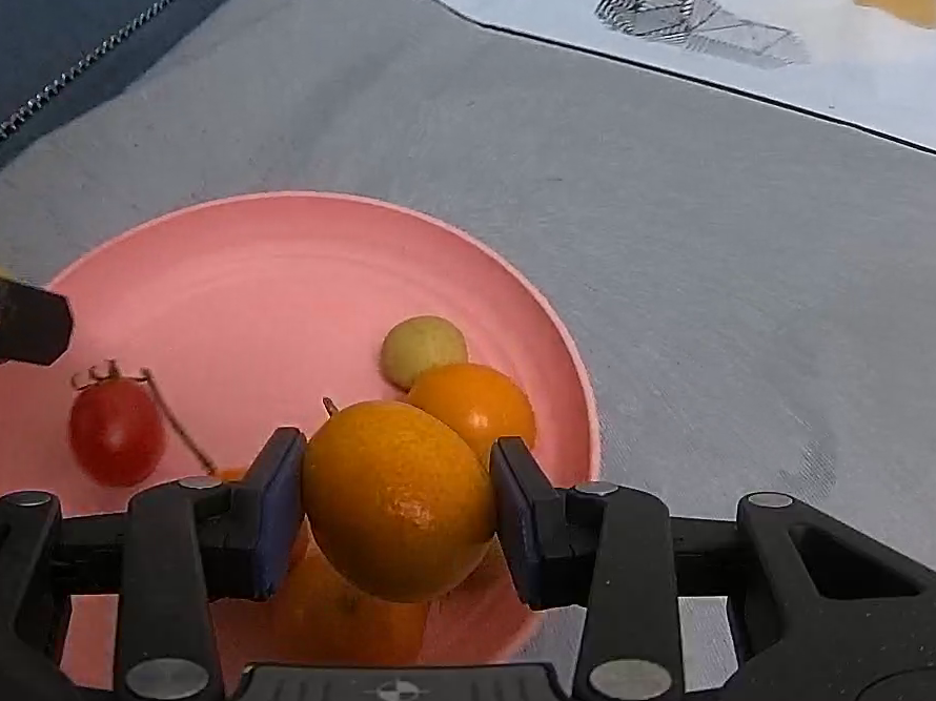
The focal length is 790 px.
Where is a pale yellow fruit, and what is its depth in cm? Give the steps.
Position in the image: (425, 349)
Opposite edges: (380, 369), (459, 329)
Apparent size = √((459 - 380)² + (369 - 329)²) = 89 px
Real size ≈ 2.9 cm
Depth = focal length · real size / apparent size = 790 · 2.9 / 89 = 25.7 cm
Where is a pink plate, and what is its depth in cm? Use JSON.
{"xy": [251, 279], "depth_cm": 28.4}
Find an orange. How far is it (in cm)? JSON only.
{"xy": [401, 499], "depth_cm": 11.9}
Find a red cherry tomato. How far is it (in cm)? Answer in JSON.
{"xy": [115, 431], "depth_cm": 22.4}
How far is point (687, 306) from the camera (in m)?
0.281
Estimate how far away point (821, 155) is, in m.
0.333
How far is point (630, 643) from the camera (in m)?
0.063
